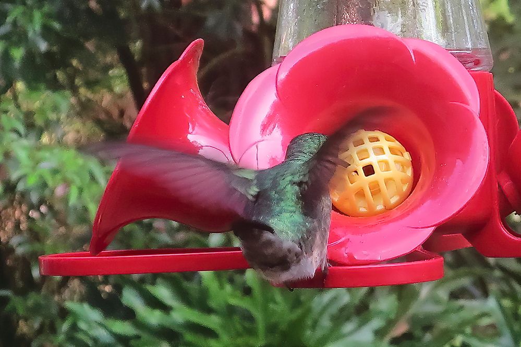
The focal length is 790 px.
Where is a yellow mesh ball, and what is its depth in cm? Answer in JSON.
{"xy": [371, 175], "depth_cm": 23.4}
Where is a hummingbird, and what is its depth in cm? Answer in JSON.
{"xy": [256, 196], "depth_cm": 23.2}
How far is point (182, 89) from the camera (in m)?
0.246
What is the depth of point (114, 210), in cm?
23.2
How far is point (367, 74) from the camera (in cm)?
23.5
